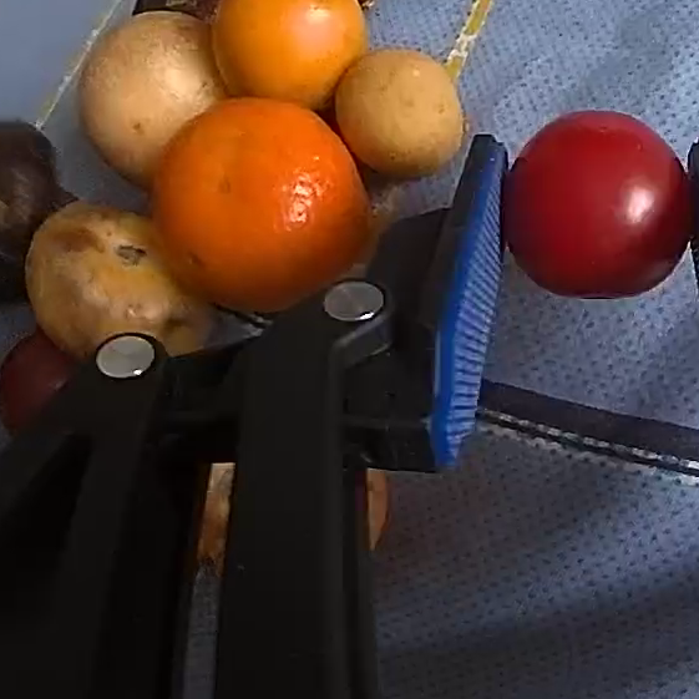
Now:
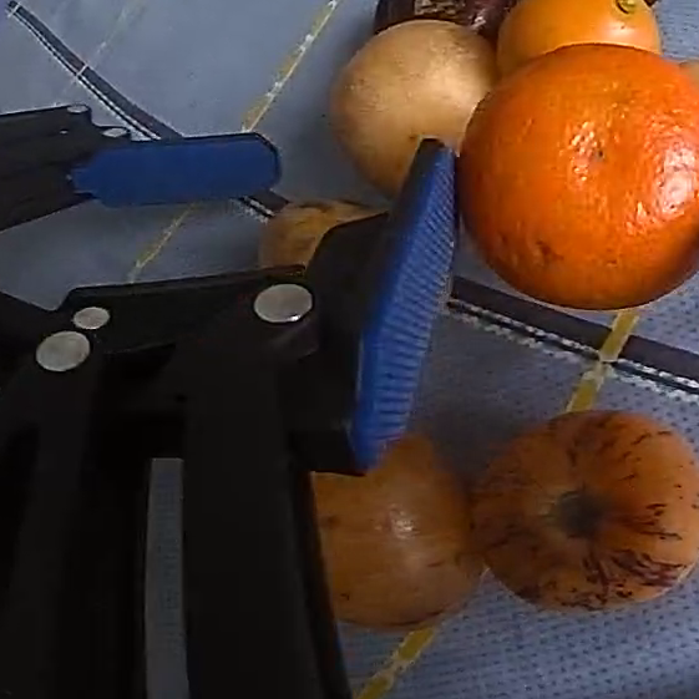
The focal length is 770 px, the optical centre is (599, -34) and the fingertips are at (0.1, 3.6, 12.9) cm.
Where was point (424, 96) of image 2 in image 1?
[145, 86]
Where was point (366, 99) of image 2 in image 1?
[98, 89]
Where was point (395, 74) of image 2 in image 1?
[121, 64]
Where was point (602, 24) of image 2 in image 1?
[293, 13]
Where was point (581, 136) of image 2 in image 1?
[212, 171]
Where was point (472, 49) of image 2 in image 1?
[193, 39]
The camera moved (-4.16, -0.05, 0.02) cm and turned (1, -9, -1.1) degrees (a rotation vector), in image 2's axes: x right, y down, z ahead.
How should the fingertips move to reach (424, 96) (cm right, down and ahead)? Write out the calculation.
Same point in image 1: (145, 86)
Lens distortion: too large to triangulate
Depth by eye ≈ 17.1 cm
Right of the camera ≈ -4.0 cm
Down from the camera ≈ 3.0 cm
Offset = (right, down, depth) - fingertips = (-4.0, 3.0, 17.1) - (0.1, 3.6, 12.9) = (-4.1, -0.6, 4.2) cm
Between the fingers? no
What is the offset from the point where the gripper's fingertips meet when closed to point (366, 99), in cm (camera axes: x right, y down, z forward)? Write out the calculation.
Same point in image 1: (98, 89)
Lens distortion: too large to triangulate
Depth by eye ≈ 17.2 cm
Right of the camera ≈ -5.4 cm
Down from the camera ≈ 3.1 cm
Offset = (right, down, depth) - fingertips = (-5.4, 3.1, 17.2) - (0.1, 3.6, 12.9) = (-5.5, -0.5, 4.3) cm
Between the fingers? no
